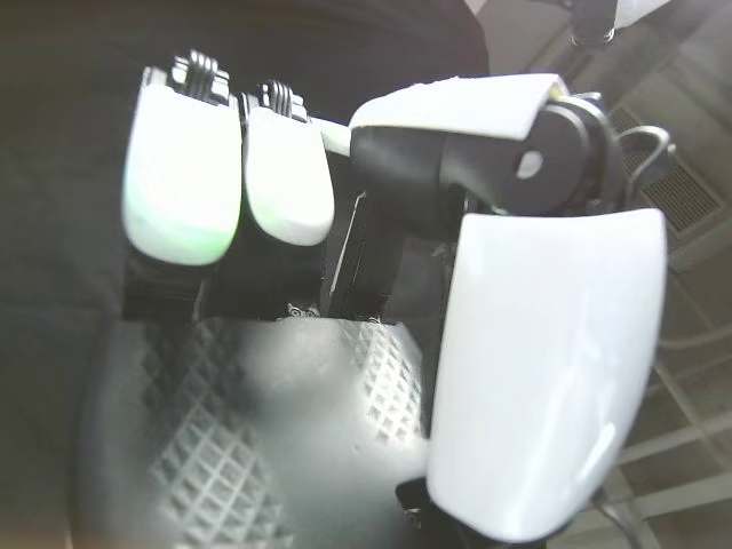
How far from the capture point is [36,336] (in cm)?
29.5

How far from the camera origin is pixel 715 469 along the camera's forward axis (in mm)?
1629

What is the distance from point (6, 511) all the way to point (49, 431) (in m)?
0.06

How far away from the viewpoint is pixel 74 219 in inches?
12.66

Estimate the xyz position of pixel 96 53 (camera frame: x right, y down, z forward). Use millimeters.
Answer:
(-262, -232, 342)

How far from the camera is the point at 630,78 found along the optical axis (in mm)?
1351

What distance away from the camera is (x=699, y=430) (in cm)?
154.0

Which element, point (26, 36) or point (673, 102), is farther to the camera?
point (673, 102)

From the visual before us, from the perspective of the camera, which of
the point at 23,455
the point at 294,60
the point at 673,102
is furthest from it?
the point at 673,102

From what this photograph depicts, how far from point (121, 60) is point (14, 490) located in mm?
384

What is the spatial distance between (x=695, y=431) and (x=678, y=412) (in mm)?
101

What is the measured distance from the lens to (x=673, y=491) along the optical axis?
1.75 meters

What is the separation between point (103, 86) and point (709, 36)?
1722mm

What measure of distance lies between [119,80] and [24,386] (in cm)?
28.5

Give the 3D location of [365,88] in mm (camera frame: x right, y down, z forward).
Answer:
(-18, -305, 541)

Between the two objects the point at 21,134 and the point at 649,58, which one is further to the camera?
the point at 649,58

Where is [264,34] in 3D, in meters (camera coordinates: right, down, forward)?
(-0.137, -0.323, 0.452)

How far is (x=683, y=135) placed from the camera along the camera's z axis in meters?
1.28

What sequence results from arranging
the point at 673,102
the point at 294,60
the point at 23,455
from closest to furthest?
the point at 23,455
the point at 294,60
the point at 673,102

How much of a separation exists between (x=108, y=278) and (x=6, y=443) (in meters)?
0.14

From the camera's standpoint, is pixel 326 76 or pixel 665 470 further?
pixel 665 470

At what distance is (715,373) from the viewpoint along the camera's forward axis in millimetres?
1452

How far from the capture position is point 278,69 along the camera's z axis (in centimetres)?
46.5
